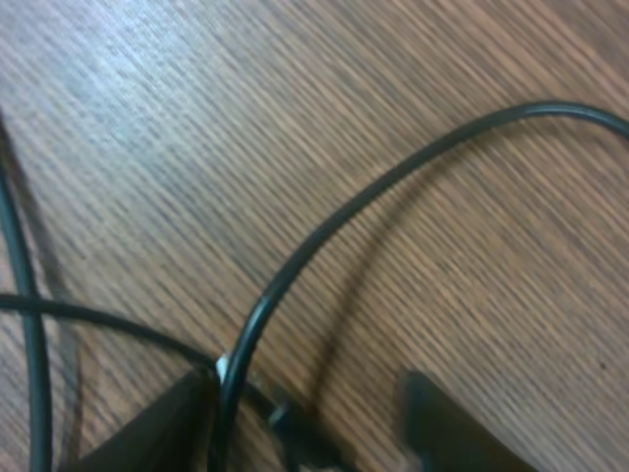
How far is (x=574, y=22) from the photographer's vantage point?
0.109 m

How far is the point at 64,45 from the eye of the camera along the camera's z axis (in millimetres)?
105

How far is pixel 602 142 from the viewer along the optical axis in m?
0.106

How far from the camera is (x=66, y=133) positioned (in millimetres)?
103

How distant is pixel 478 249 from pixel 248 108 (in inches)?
2.61

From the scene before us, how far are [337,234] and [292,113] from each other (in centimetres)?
3.2

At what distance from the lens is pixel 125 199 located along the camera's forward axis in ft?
0.335

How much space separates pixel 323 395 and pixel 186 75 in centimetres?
8.5

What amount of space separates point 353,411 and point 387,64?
8.5 centimetres

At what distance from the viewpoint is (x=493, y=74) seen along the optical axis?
0.351 ft

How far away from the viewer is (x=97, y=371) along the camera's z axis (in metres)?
0.099

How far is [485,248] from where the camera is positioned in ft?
0.339

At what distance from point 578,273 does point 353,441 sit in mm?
68

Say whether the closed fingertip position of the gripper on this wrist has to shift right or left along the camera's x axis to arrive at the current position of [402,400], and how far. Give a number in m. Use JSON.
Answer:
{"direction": "right", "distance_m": 0.021}

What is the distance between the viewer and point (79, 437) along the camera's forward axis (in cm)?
9.7

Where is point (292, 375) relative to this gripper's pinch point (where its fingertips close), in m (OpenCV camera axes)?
(-0.004, -0.002, 0.005)

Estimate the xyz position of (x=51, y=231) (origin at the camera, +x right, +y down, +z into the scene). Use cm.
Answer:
(-6.3, -0.1, 10.1)

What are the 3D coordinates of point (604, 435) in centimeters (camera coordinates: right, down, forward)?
(6.9, 4.7, 10.0)

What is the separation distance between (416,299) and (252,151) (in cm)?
5.3

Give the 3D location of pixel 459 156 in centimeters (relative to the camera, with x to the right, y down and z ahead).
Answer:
(3.6, -2.0, 10.5)

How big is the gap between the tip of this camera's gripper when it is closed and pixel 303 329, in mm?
14
